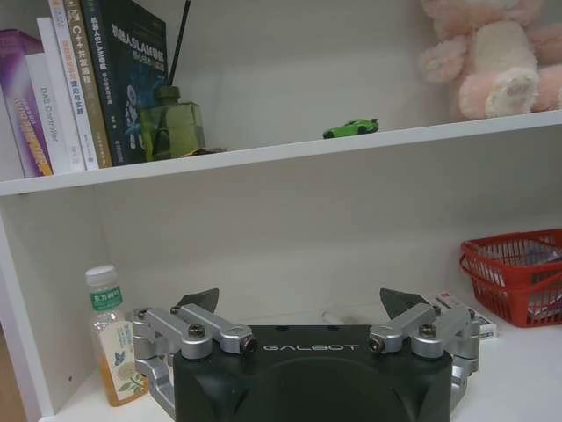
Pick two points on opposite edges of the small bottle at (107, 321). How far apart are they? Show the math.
True size ≈ 20.7 cm
Edges: (94, 268), (129, 401)
Apparent size = √((129 − 94)² + (401 − 268)²) = 138 px
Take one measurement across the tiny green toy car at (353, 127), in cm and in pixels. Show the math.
True size ≈ 7.4 cm
Edges: (326, 131), (377, 124)
Apparent size = √((377 − 326)² + (131 − 124)²) = 51 px
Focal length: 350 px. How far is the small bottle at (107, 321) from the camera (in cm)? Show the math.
Distance from the camera = focal length × true size ÷ apparent size = 350 × 20.7 ÷ 138 = 52.5 cm
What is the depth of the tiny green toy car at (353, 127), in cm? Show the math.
Distance from the camera = focal length × true size ÷ apparent size = 350 × 7.4 ÷ 51 = 50.8 cm
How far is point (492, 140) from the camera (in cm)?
68.0
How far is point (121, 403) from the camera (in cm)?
50.8
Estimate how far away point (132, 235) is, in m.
0.705
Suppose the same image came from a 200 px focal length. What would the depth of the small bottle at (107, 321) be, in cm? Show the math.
Distance from the camera = focal length × true size ÷ apparent size = 200 × 20.7 ÷ 138 = 30.0 cm
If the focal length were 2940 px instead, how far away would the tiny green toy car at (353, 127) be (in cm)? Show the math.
Distance from the camera = focal length × true size ÷ apparent size = 2940 × 7.4 ÷ 51 = 426.6 cm
